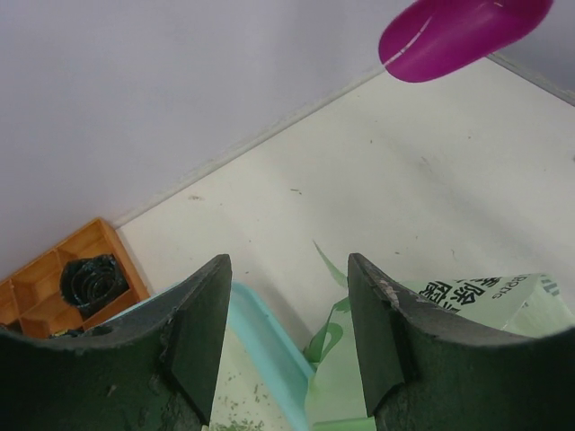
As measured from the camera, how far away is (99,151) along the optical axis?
0.537 m

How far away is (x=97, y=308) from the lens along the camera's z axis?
517mm

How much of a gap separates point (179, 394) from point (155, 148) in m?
0.569

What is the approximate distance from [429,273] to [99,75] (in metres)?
0.536

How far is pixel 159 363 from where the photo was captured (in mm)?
69

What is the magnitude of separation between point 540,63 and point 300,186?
0.554 m

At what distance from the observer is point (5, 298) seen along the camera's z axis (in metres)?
0.581

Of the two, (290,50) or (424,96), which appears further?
(424,96)

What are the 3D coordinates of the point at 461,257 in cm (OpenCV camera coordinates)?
(25.0, 6.3, 51.7)

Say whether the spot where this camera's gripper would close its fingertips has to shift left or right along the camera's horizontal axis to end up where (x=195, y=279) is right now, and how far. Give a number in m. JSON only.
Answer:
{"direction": "left", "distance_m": 0.029}

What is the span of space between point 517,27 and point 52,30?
46.9cm

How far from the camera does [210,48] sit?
0.517m

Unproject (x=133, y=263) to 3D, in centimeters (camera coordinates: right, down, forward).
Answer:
(-27.9, 8.5, 61.1)

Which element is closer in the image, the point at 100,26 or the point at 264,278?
the point at 100,26

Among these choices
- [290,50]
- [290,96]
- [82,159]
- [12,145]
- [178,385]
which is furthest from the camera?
[290,96]

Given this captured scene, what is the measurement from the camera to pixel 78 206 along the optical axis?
23.02 inches

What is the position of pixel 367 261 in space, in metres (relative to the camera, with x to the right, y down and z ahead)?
(0.028, 0.018, 0.131)

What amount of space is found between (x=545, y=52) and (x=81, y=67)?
81.5cm

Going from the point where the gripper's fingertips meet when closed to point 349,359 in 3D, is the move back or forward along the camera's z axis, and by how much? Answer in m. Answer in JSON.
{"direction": "forward", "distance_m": 0.138}

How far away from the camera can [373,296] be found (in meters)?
0.101

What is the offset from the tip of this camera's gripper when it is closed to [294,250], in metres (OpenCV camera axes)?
(0.004, 0.039, 0.422)

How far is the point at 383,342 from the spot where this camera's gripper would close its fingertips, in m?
0.065

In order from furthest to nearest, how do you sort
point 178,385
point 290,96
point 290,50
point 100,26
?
point 290,96, point 290,50, point 100,26, point 178,385

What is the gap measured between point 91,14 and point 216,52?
169 millimetres

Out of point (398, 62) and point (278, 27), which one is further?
point (278, 27)

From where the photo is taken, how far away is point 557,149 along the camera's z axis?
1.906 ft

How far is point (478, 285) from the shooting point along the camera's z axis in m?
0.303
